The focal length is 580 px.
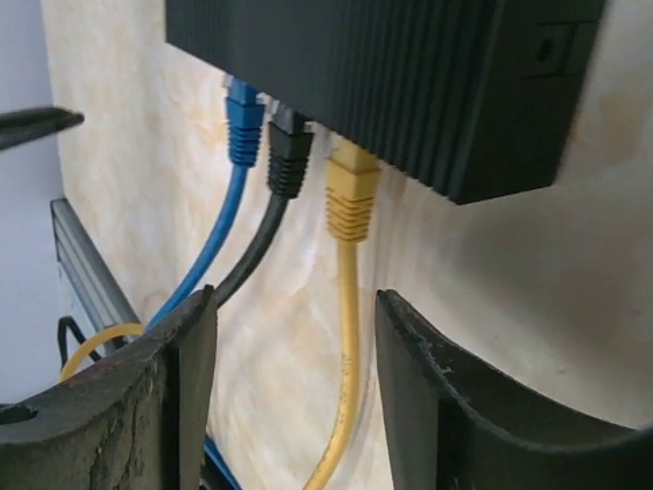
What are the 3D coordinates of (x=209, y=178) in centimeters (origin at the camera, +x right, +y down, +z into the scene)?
(-5.3, -3.0, 26.3)

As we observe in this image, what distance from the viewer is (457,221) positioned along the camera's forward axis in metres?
0.144

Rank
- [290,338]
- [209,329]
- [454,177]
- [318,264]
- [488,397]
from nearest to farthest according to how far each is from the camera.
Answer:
[488,397] → [454,177] → [209,329] → [318,264] → [290,338]

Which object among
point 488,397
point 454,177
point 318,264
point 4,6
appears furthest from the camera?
point 4,6

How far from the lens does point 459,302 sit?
0.150 meters

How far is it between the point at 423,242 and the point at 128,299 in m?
0.336

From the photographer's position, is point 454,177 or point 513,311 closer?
point 454,177

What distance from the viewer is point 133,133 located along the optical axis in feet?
1.119

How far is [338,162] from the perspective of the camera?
149 mm

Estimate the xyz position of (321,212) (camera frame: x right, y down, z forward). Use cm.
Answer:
(-0.2, -1.1, 19.3)

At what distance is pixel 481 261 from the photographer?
0.141 meters

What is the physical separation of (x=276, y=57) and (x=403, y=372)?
83 millimetres

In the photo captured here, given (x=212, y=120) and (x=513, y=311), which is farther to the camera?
(x=212, y=120)

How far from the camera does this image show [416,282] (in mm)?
162

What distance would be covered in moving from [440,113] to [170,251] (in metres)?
0.255

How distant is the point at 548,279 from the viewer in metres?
0.126

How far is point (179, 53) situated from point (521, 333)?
0.652 ft

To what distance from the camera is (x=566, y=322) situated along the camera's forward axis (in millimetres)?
125

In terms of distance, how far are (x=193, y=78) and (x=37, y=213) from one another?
0.456 metres

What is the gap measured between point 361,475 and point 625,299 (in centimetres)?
13.0

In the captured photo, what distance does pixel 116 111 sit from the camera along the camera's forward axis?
1.176 ft

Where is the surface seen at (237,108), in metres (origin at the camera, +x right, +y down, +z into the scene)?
(-0.029, -0.044, 0.185)

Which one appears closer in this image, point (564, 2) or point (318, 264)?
point (564, 2)
